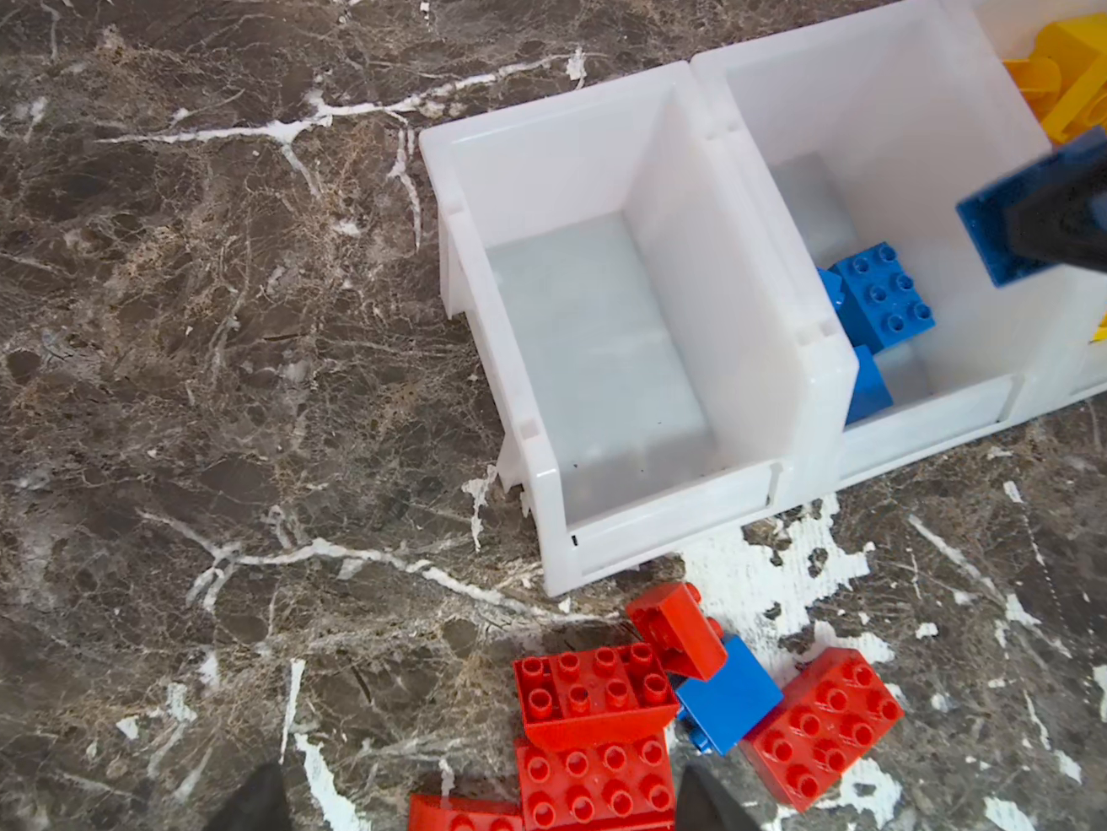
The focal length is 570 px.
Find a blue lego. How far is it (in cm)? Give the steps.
Location: (726, 704)
Edge pixels: (689, 732), (760, 664)
Apparent size = sqrt((760 - 689)**2 + (732 - 664)**2) = 98 px
Actual size ~ 4.2 cm
Distance = focal length * actual size / apparent size = 570 * 4.2 / 98 = 24.4 cm
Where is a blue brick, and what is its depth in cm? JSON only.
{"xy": [872, 398], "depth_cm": 27.5}
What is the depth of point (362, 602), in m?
0.264
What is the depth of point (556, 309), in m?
0.297
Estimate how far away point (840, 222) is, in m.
0.314
